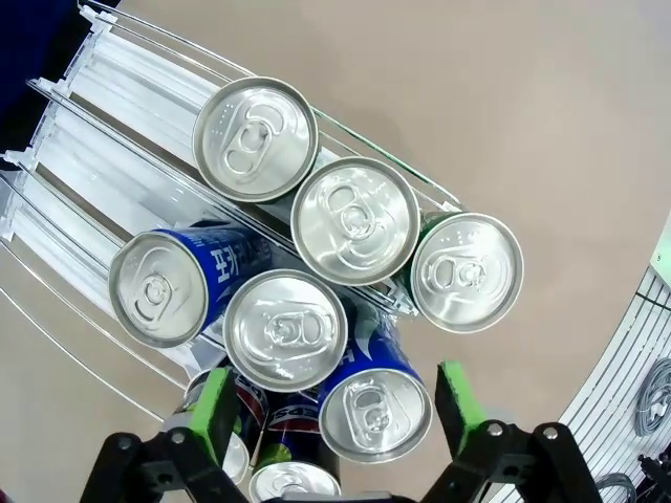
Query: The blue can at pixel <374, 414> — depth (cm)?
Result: About 15.9 cm.
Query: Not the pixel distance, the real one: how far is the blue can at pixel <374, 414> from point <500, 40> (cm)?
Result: Around 31.3 cm.
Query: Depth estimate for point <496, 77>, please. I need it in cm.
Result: Point <496, 77> sits about 27.9 cm away.
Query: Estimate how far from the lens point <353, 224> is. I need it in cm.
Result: Approximately 15.0 cm.
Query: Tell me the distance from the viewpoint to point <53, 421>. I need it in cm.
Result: I'd say 30.8 cm.
